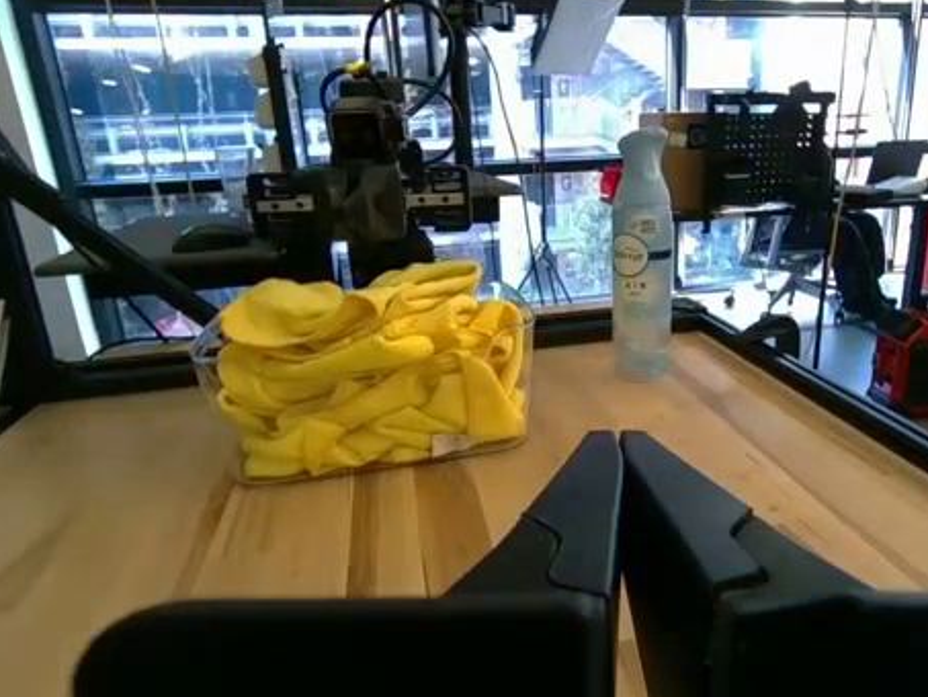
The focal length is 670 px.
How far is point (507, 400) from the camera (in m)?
0.53
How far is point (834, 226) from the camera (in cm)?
270.9
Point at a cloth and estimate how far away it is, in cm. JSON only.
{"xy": [369, 374], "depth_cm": 48.2}
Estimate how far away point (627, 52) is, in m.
3.77
